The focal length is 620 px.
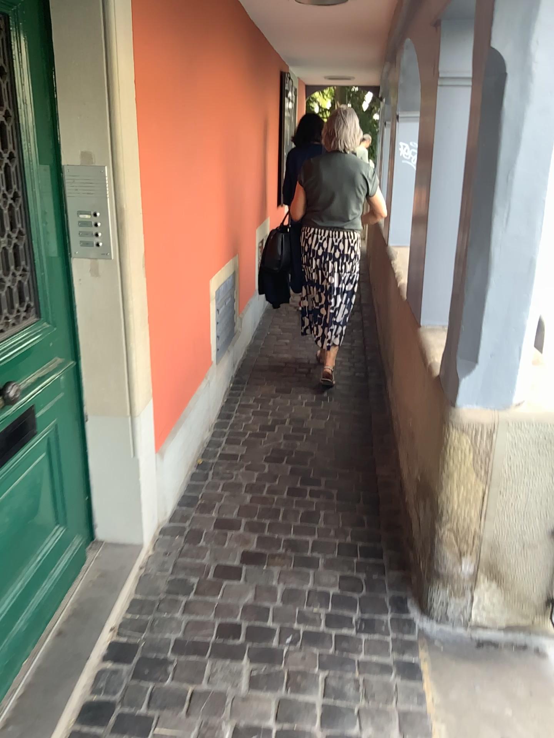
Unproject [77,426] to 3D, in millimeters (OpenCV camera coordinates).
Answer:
(-655, 218, 2039)

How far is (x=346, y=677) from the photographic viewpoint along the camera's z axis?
1.79 metres

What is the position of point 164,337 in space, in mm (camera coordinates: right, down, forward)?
(-428, -91, 2367)

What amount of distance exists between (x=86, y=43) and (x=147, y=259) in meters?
0.68

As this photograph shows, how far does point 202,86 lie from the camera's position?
9.20 ft

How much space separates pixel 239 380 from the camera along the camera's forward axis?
3.91 meters

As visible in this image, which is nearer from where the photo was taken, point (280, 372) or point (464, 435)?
point (464, 435)

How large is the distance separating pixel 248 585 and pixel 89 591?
0.53 m

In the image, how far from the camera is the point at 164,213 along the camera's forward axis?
7.40ft

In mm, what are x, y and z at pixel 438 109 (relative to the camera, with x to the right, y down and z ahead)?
(646, -999, 2449)

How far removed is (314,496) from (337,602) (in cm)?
67

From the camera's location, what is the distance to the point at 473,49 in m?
1.56

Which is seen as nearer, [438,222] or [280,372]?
[438,222]

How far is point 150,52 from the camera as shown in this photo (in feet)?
6.62

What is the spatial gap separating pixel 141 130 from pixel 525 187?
1199 mm

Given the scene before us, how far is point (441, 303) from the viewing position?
103 inches

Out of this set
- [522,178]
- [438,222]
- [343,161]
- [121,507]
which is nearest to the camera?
[522,178]

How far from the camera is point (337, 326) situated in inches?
150

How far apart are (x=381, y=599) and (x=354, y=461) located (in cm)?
97

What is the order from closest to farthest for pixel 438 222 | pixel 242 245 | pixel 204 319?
pixel 438 222, pixel 204 319, pixel 242 245

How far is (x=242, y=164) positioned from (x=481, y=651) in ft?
11.1

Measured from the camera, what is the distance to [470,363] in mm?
1762

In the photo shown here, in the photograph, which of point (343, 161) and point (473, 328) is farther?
point (343, 161)
